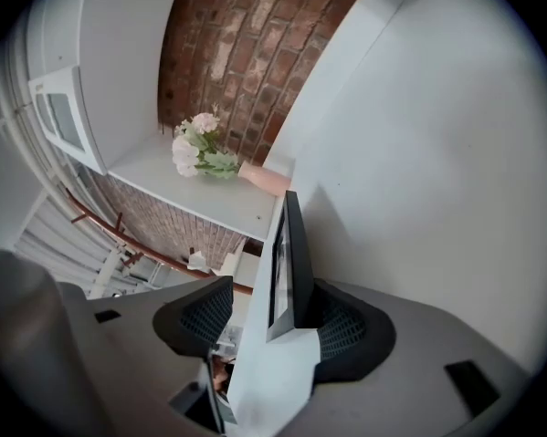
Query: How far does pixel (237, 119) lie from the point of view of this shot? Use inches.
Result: 15.5 inches
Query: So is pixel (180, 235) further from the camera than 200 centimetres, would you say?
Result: no
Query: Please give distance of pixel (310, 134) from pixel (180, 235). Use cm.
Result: 151.7 centimetres
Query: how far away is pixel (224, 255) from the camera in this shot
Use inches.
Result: 58.2 inches
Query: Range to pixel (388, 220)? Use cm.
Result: 8.1 centimetres
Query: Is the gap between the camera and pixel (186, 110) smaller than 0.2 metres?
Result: no
